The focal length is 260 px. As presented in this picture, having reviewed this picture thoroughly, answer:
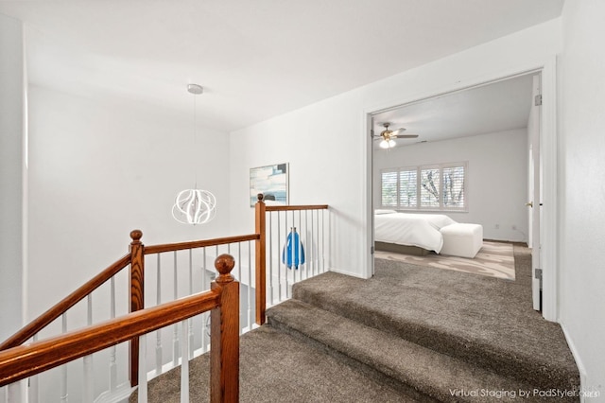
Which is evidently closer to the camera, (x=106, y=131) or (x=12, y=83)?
(x=12, y=83)

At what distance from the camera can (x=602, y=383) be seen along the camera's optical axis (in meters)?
1.07

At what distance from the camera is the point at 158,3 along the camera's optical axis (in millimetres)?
1759

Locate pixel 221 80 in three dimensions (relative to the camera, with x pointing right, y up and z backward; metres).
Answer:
(-0.89, 1.33, -2.87)

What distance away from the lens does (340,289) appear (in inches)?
103

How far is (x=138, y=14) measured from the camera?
6.10ft

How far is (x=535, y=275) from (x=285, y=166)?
302 centimetres

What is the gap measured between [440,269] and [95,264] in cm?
453

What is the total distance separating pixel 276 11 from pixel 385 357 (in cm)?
252

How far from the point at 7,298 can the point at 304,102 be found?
3.35m

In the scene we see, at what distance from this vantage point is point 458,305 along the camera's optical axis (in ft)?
7.23

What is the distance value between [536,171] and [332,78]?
6.71 ft

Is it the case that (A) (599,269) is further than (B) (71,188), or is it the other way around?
(B) (71,188)

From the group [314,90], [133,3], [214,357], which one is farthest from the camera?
[314,90]

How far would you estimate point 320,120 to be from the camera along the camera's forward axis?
3.45 metres

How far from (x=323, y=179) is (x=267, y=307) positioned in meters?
1.70

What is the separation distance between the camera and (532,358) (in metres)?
1.49

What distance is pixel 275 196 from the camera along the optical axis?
13.5 ft

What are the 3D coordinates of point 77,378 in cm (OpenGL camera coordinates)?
(-285, -224, -328)

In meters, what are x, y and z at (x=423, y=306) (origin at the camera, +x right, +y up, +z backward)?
(1.02, -0.88, -2.18)

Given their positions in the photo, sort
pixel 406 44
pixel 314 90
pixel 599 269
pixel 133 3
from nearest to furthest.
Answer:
pixel 599 269, pixel 133 3, pixel 406 44, pixel 314 90

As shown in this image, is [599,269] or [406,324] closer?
[599,269]

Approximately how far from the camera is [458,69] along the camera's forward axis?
235 centimetres
